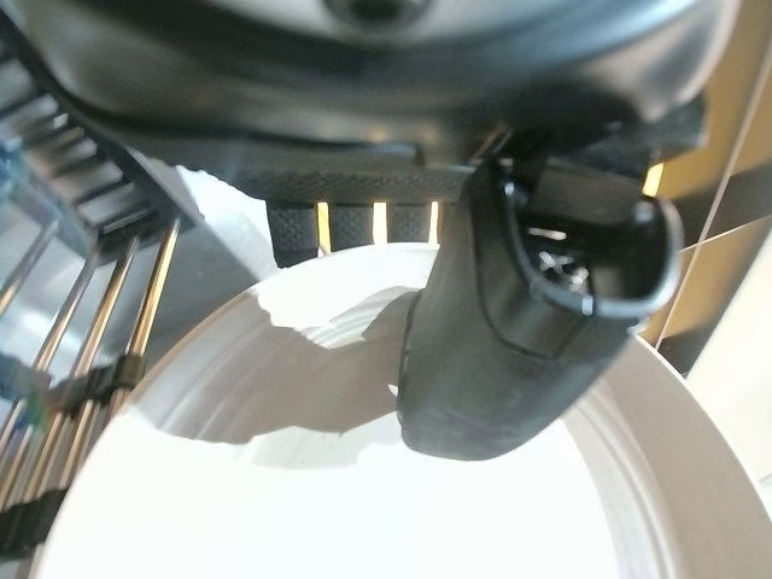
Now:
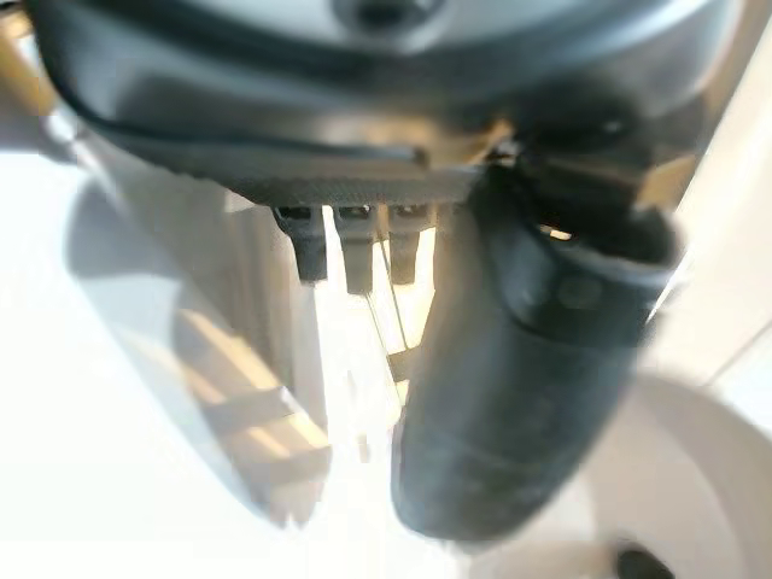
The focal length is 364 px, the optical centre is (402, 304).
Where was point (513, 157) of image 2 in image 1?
on the gripper
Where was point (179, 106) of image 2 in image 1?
on the gripper
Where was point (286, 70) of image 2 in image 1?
on the gripper
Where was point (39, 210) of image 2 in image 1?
out of view
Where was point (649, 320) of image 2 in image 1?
on the gripper
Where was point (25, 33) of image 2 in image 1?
out of view
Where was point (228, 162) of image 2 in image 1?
on the gripper
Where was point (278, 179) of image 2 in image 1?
on the gripper
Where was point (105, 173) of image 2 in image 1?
out of view
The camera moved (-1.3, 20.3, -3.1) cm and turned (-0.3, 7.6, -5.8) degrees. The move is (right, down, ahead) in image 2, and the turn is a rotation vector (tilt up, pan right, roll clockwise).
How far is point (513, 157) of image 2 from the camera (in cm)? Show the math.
In image 1: it moves with the camera, so can't triangulate
Estimated depth ≈ 5.7 cm
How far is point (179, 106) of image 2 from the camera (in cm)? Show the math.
In image 1: it moves with the camera, so can't triangulate
Estimated depth ≈ 5.2 cm
